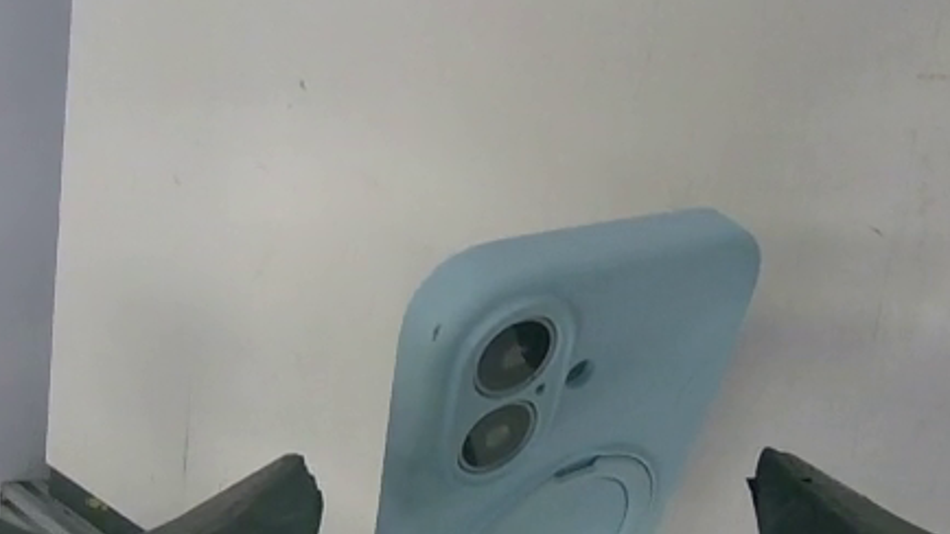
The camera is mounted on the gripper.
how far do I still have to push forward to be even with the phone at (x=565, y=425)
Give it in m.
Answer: 0.012
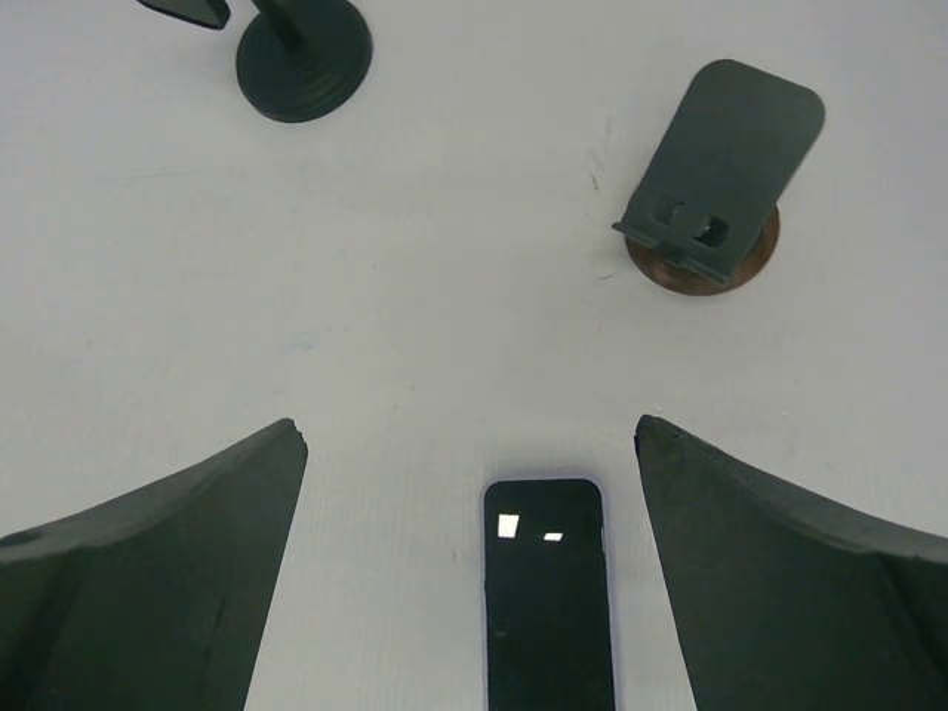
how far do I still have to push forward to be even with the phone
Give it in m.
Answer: 0.026
